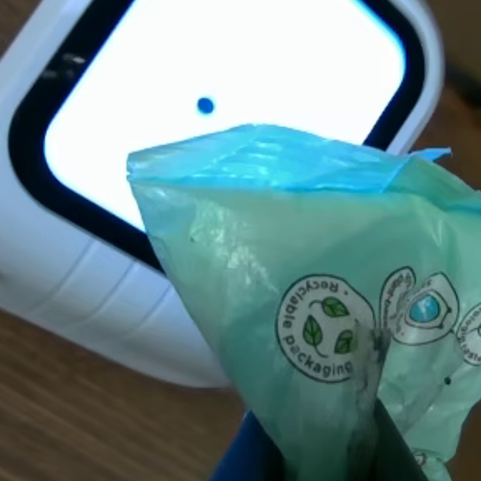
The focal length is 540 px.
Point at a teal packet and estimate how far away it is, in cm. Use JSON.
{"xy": [361, 273], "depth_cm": 7.8}
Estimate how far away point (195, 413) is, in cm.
19.2
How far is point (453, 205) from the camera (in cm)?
9.4
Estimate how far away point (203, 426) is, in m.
0.193
